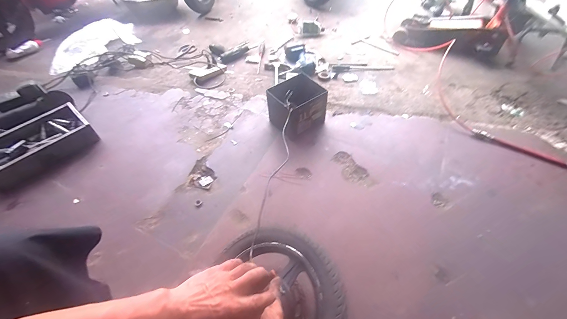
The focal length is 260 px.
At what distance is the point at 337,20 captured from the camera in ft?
6.209

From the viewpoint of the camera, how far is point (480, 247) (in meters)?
0.708

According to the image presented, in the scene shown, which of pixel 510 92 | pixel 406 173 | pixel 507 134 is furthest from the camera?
pixel 510 92

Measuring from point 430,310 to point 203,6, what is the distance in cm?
230.0

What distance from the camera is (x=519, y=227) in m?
0.728

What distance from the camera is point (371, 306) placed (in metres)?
0.672

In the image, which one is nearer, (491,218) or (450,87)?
(491,218)

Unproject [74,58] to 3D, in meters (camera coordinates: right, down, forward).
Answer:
(-1.296, -0.625, 1.643)

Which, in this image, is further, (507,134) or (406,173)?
(507,134)

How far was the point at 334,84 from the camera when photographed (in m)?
1.295

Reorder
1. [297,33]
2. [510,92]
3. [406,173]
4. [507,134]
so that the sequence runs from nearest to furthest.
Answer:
[406,173]
[507,134]
[510,92]
[297,33]

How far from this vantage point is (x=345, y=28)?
5.852 ft

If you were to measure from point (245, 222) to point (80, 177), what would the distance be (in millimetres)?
652

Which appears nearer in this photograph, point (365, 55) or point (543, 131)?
point (543, 131)

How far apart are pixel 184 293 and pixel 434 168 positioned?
0.854 m

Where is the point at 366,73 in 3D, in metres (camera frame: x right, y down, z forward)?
(0.444, -0.459, 1.371)

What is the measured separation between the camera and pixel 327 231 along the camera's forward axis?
785 millimetres

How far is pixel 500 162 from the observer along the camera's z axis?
2.907ft

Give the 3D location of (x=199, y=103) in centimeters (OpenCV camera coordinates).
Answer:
(-37.2, -24.8, 116.6)

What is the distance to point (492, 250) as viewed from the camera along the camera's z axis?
69.7 cm

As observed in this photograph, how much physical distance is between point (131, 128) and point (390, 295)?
1123 millimetres

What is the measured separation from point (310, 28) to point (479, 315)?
163.8 cm

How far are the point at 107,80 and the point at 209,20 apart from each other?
859mm
